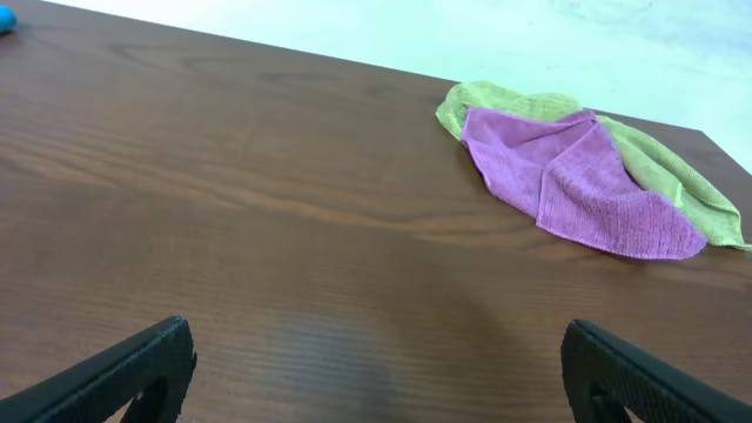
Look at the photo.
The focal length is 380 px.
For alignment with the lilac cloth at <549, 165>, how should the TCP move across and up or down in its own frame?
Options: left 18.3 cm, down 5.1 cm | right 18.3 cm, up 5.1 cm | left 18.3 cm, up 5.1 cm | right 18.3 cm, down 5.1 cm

right 18.3 cm, down 5.1 cm

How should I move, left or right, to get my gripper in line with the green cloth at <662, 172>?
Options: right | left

right

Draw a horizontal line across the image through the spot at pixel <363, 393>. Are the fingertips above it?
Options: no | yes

yes

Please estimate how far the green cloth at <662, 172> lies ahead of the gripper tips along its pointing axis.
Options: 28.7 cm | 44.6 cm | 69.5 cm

28.7 cm

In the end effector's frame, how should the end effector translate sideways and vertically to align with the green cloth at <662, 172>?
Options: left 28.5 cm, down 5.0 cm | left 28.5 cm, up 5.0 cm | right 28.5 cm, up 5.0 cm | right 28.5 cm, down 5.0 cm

right 28.5 cm, down 5.0 cm

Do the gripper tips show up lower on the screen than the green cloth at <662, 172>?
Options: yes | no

yes

